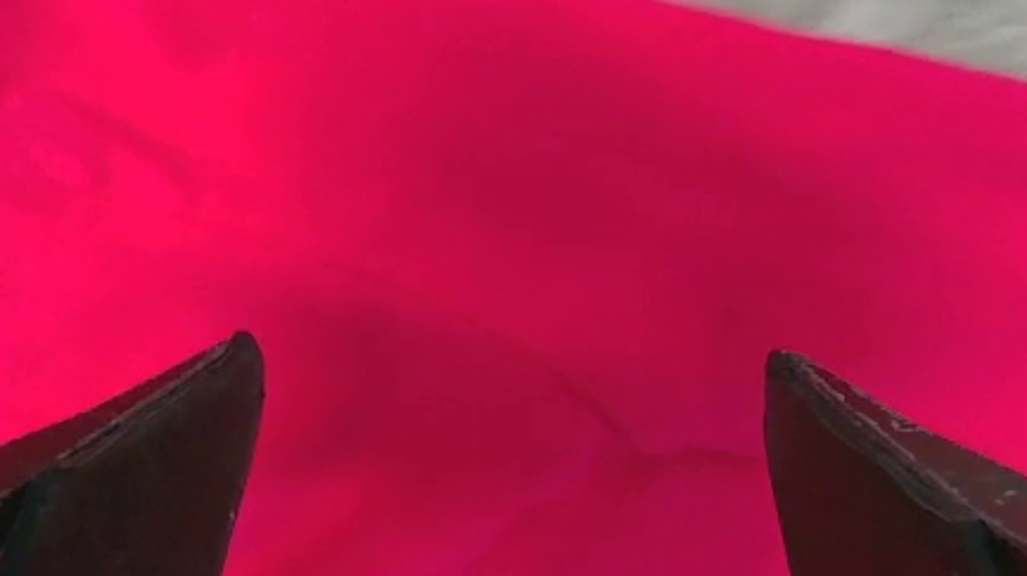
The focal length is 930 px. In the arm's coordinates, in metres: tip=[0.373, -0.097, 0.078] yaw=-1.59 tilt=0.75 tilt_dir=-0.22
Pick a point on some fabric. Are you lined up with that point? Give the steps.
Fabric: at (515, 214)
Spot straight below the gripper: (475, 302)
Gap right in the picture ~ 0.009 m
Gap up in the picture ~ 0.019 m
Picture right, in the arm's axes = (cos(yaw), sin(yaw)) = (cos(-1.59), sin(-1.59)) = (-0.019, -1.000)
Picture up, in the arm's axes = (-sin(yaw), cos(yaw)) = (1.000, -0.019)
Move = gap right * picture right + gap up * picture up = 0.009 * (-0.019, -1.000) + 0.019 * (1.000, -0.019) = (0.019, -0.009) m
New position = tip + move = (0.373, -0.097) + (0.019, -0.009) = (0.392, -0.106) m
Distance to move = sqrt(0.019**2 + (-0.009)**2) = 0.021 m
Lined up (within 0.02 m)? 0.021 >= 0.02, so no
